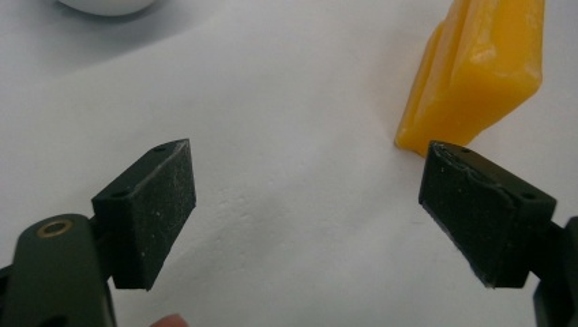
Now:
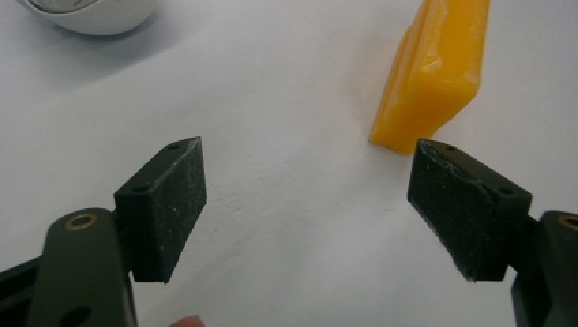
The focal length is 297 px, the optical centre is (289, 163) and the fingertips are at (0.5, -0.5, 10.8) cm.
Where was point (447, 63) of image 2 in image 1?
[502, 53]
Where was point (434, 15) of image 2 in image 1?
[482, 1]
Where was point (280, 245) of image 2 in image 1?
[290, 257]
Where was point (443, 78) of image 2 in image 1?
[497, 70]
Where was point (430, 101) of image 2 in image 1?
[477, 98]
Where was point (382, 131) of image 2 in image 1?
[411, 133]
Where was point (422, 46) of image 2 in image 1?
[470, 35]
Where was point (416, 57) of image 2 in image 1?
[460, 48]
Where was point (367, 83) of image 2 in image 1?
[392, 81]
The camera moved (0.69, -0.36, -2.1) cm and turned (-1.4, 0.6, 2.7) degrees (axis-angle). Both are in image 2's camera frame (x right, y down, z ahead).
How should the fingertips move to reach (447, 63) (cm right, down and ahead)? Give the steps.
Same point in image 1: (502, 53)
Lens distortion: small
Without the rotation = (502, 53) rotated by (1.4, -0.6, -2.7) degrees = (494, 36)
Disparity in x = 494 − 447 = 47 px
Pixels from centre = 494 − 289 = 205 px
Depth = (focal length × move right − pixels from centre × move ahead) / disparity = (297 × 0.69 − 205 × (-2.1)) / 47 = (204.93 − (-430.5)) / 47 = 635.43 / 47 = 13.5 cm
Right of the camera = (x − centre x) × depth / focal length = (447 − 289) × 13.5 / 297 = 7.2 cm
Down from the camera = (y − centre y) × depth / focal length = (63 − 163) × 13.5 / 297 = -4.5 cm
From the fingertips = (right, down, depth) − fingertips = (7.2, -4.5, 13.5) − (0.5, -0.5, 10.8) = (6.7, -4.0, 2.7) cm
If I closed now, would that point be between the fingertips? no
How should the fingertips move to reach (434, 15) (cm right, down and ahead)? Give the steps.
Same point in image 1: (482, 1)
Lens distortion: small
Without the rotation = (482, 1) rotated by (1.4, -0.6, -2.7) degrees = (472, -16)
Disparity in x = 472 − 434 = 38 px
Pixels from centre = 472 − 289 = 183 px
Depth = (focal length × move right − pixels from centre × move ahead) / disparity = (297 × 0.69 − 183 × (-2.1)) / 38 = (204.93 − (-384.3)) / 38 = 589.23 / 38 = 15.5 cm
Right of the camera ≈ 7.7 cm
Down from the camera ≈ -7.8 cm
From the fingertips = (right, down, depth) − fingertips = (7.7, -7.8, 15.5) − (0.5, -0.5, 10.8) = (7.2, -7.3, 4.7) cm
If I closed now, would that point be between the fingertips? no
